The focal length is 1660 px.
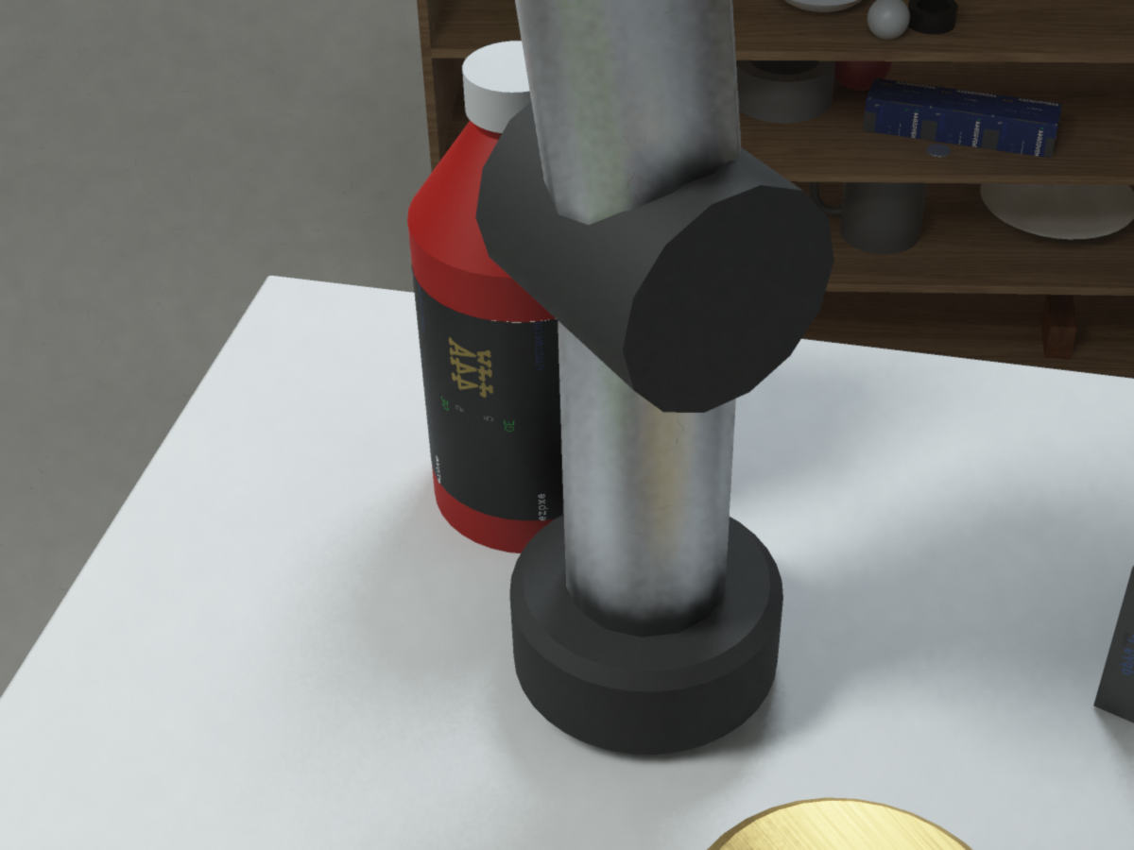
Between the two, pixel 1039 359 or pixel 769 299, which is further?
pixel 1039 359

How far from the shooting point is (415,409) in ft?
1.956

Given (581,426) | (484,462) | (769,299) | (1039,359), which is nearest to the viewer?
(769,299)

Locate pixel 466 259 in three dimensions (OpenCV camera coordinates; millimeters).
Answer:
(-29, -47, 470)

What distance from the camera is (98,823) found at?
0.461m

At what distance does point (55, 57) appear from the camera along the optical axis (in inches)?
108.89

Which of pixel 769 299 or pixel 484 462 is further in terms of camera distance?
pixel 484 462

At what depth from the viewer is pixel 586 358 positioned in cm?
40.8

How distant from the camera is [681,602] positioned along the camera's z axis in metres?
0.456

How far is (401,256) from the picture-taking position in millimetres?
2294

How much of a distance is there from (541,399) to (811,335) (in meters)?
1.434

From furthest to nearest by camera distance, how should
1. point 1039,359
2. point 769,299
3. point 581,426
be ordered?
point 1039,359
point 581,426
point 769,299

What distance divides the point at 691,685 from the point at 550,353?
4.14 inches

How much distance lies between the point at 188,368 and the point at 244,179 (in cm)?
45.2

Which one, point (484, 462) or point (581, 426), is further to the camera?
point (484, 462)

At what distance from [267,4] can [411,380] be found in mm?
2446

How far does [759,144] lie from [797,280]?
4.412 ft

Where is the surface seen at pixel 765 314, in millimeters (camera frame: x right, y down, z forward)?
(47, -26, 392)

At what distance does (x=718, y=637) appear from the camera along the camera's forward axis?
1.516ft

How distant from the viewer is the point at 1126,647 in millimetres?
464

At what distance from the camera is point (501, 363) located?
488 mm

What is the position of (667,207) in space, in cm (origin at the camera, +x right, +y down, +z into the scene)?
(2.2, -4.8, 36.6)

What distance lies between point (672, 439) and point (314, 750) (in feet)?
0.486
